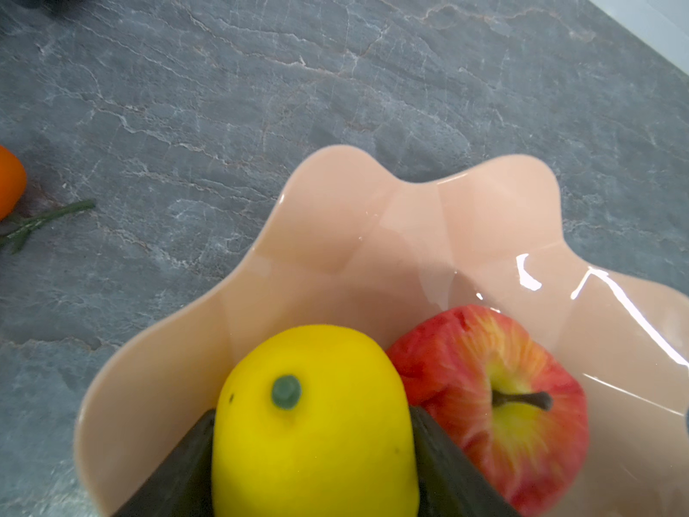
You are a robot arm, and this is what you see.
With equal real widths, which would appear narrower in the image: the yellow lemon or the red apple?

The red apple

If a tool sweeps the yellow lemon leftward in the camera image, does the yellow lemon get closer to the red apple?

No

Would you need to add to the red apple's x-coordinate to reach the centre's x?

No

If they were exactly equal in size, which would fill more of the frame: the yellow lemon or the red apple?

The yellow lemon

